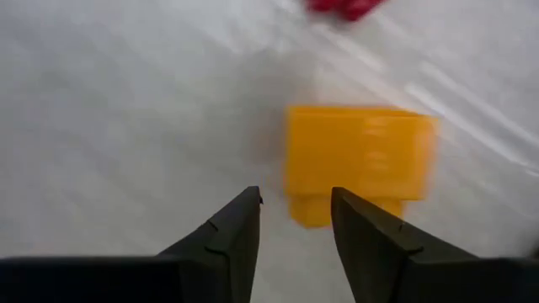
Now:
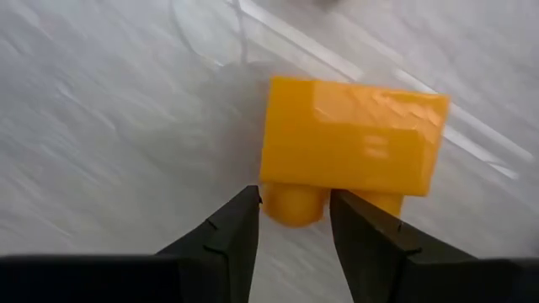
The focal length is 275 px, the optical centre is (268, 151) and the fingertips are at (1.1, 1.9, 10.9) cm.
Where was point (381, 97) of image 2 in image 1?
[381, 121]
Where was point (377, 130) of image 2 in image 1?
[378, 148]
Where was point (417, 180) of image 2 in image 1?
[413, 187]
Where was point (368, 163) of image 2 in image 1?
[371, 174]
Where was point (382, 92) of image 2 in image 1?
[383, 117]
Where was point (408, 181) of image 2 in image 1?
[405, 188]
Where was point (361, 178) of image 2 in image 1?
[366, 186]
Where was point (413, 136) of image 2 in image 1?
[409, 151]
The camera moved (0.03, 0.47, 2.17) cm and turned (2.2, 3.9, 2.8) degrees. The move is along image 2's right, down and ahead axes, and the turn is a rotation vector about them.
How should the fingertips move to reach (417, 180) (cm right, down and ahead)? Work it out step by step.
Match in image 1: (413, 187)
Lens distortion: small
Corrected for the turn = (413, 187) rotated by (-2.2, -3.9, -2.8) degrees = (392, 190)
Shift in x = 392 - 417 = -25 px
Pixels from centre = 392 - 268 = 124 px
Depth = (focal length × move right - pixels from centre × move ahead) / shift = (275 × 0.03 - 124 × 2.17) / (-25) = (8.25 - 269.08) / (-25) = -260.83 / (-25) = 10.4 cm
Right of the camera = (x - centre x) × depth / focal length = (417 - 268) × 10.4 / 275 = 5.6 cm
Down from the camera = (y - centre y) × depth / focal length = (180 - 151) × 10.4 / 275 = 1.1 cm
From the fingertips = (right, down, depth) - fingertips = (5.6, 1.1, 10.4) - (1.1, 1.9, 10.9) = (4.5, -0.8, -0.5) cm
Is that point where the fingertips would close? maybe
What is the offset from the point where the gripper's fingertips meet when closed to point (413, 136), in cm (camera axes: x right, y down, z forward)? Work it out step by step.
Match in image 1: (409, 151)
Lens distortion: small
Corrected for the turn = (409, 151) rotated by (-2.2, -3.9, -2.8) degrees = (386, 155)
Shift in x = 386 - 413 = -27 px
Pixels from centre = 386 - 268 = 118 px
Depth = (focal length × move right - pixels from centre × move ahead) / shift = (275 × 0.03 - 118 × 2.17) / (-27) = (8.25 - 256.06) / (-27) = -247.81 / (-27) = 9.2 cm
Right of the camera = (x - centre x) × depth / focal length = (413 - 268) × 9.2 / 275 = 4.9 cm
Down from the camera = (y - centre y) × depth / focal length = (136 - 151) × 9.2 / 275 = -0.5 cm
From the fingertips = (right, down, depth) - fingertips = (4.9, -0.5, 9.2) - (1.1, 1.9, 10.9) = (3.8, -2.4, -1.7) cm
Is that point where the fingertips would close? no
